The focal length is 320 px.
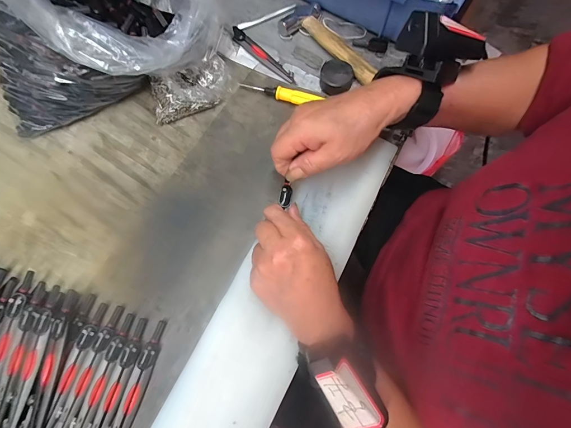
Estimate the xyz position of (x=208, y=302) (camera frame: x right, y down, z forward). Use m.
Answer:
(-0.077, 0.088, 0.328)

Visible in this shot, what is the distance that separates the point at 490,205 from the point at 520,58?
15.7 cm

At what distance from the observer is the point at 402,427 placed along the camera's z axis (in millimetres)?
246

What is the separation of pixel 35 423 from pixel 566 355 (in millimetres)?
401

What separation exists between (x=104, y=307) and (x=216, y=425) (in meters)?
0.155

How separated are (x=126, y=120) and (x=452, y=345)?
40.2cm

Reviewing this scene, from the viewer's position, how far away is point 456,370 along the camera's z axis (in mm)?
215

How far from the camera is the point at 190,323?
0.321m

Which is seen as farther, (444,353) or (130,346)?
(130,346)

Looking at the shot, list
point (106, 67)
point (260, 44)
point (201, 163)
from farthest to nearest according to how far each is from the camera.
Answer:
1. point (260, 44)
2. point (201, 163)
3. point (106, 67)

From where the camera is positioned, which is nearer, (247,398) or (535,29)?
(247,398)

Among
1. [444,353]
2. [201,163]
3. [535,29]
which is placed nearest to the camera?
[444,353]

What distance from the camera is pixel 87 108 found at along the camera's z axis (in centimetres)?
36.9

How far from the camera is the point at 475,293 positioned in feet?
0.728

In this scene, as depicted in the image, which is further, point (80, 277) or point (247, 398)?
point (80, 277)

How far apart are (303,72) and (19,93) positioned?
1.016 ft

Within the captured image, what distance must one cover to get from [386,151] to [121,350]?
1.103 feet

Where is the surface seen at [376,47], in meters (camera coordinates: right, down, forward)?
(0.115, -0.210, 0.408)

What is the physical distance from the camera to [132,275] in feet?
1.111

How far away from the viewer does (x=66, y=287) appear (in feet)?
1.087

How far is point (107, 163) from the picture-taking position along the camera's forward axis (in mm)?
371

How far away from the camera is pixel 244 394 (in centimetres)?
29.8

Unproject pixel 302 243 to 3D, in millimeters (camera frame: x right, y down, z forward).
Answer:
(14, 25, 277)
